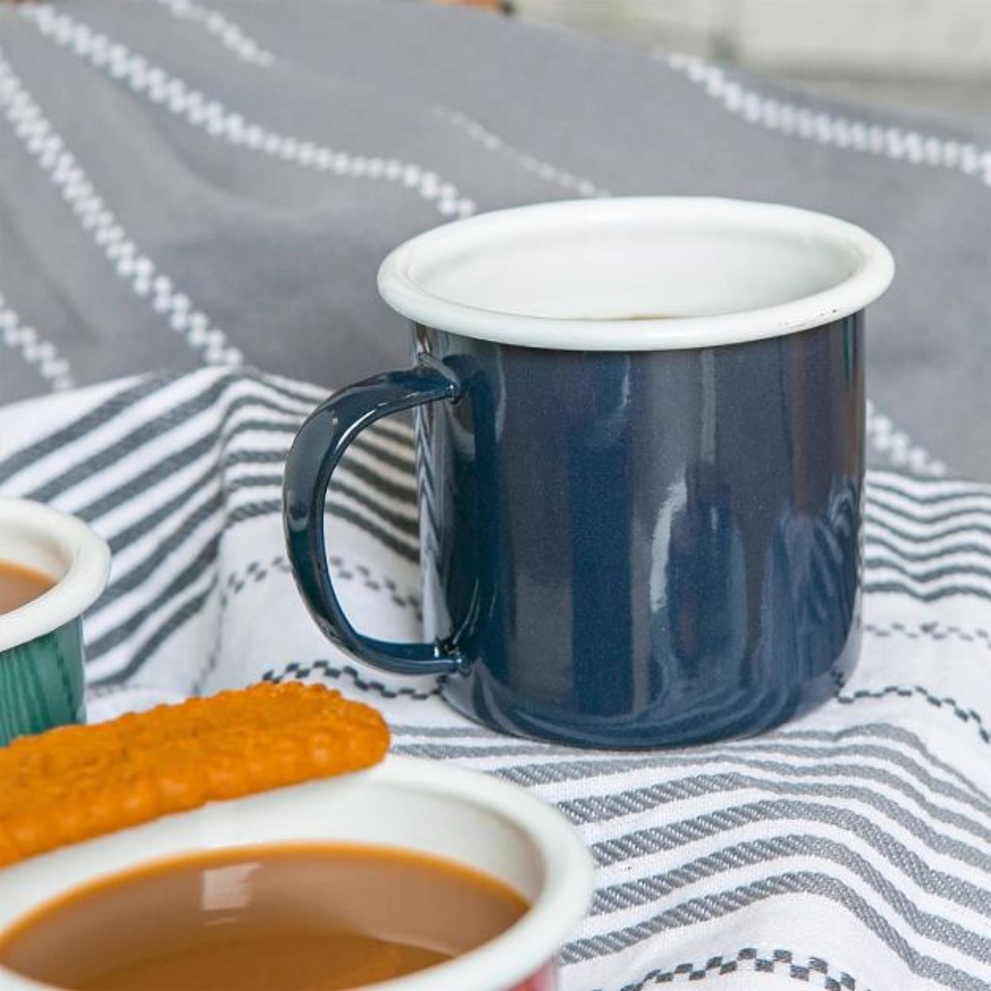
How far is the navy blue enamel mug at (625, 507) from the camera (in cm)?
61.6
